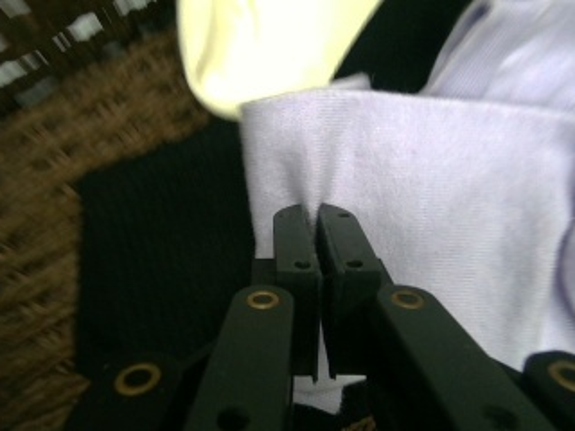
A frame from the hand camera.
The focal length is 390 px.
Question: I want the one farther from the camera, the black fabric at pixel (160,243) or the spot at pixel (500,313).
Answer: black fabric at pixel (160,243)

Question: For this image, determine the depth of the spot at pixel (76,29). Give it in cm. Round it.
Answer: 13

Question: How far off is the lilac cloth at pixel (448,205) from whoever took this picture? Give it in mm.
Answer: 110

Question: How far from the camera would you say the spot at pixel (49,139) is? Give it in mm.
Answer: 135

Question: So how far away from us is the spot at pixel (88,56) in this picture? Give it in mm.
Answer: 138

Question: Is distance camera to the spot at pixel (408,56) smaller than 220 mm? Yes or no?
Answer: yes

